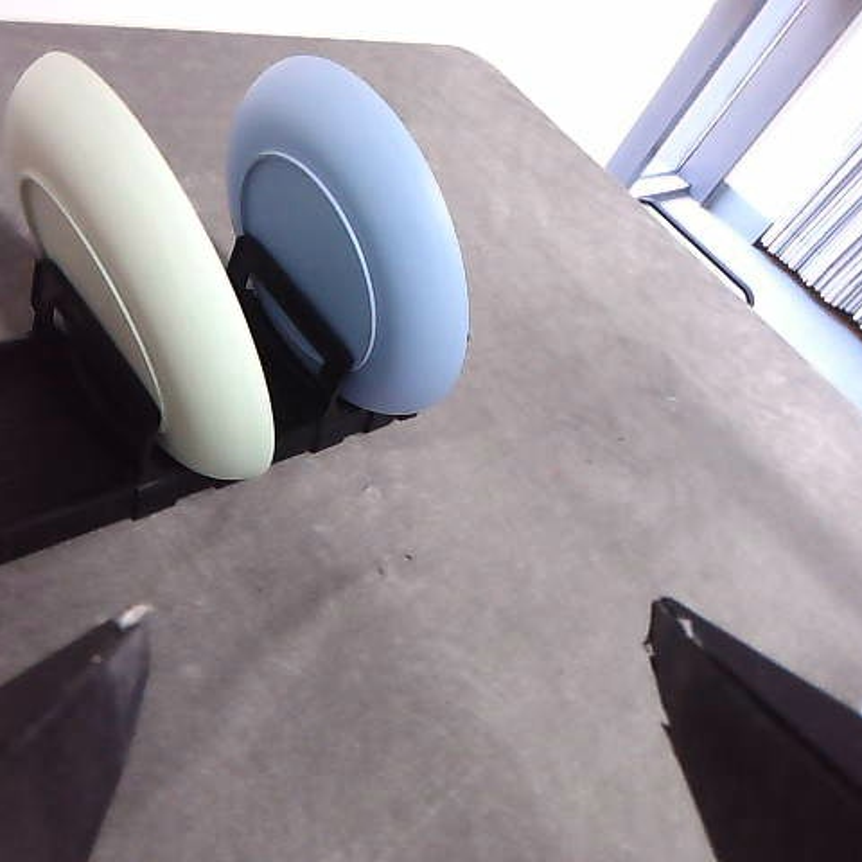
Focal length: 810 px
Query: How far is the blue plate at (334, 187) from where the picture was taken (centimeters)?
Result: 37.6 centimeters
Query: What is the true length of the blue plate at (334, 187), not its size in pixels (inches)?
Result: 7.2 inches
